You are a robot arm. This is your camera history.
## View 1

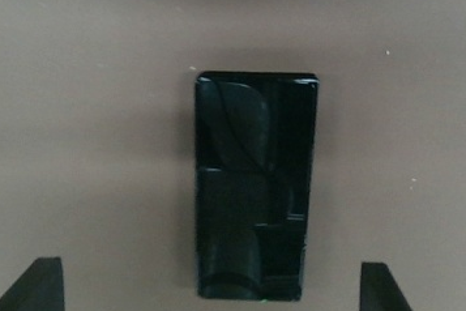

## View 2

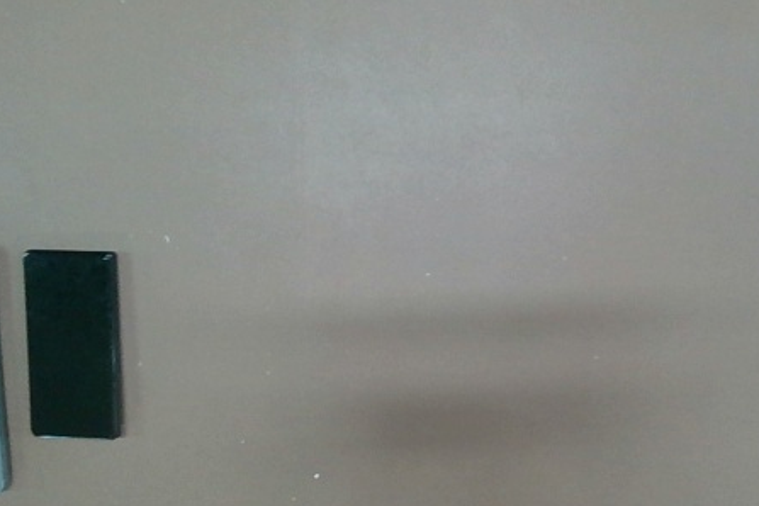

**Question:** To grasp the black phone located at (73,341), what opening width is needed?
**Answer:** around 7.5 cm

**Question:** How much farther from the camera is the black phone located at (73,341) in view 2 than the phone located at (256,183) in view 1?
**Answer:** 22.8 cm

